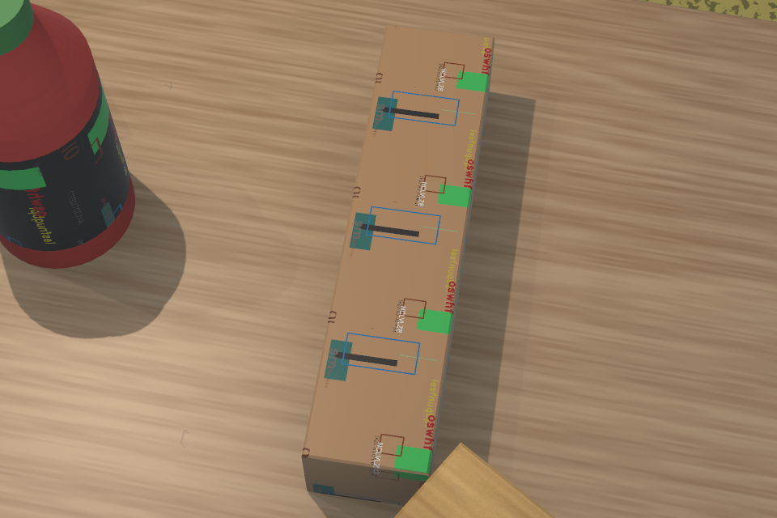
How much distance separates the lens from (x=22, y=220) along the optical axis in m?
0.53

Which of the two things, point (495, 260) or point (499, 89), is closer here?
point (495, 260)

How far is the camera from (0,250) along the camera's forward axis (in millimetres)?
571

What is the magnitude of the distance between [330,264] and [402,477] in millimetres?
109

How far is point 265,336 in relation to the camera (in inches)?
21.78

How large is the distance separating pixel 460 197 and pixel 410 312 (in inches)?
2.04

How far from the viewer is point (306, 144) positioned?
0.59 meters

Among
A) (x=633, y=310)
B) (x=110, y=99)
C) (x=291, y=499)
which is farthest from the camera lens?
(x=110, y=99)

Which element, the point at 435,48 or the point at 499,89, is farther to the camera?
the point at 499,89

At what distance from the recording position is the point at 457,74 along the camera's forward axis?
56.4 centimetres

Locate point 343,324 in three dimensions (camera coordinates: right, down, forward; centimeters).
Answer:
(-1.6, 2.4, 51.3)

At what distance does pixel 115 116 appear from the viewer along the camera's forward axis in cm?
60.1

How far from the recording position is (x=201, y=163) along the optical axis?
1.937 feet

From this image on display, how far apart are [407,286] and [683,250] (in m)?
0.12

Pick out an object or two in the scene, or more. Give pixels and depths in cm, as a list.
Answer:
- box [400, 269]: 52.3 cm

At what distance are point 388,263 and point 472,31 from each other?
145 millimetres

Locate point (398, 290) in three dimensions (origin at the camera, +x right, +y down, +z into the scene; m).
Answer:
(0.004, 0.011, 0.519)

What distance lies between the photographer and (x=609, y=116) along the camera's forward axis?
1.970ft
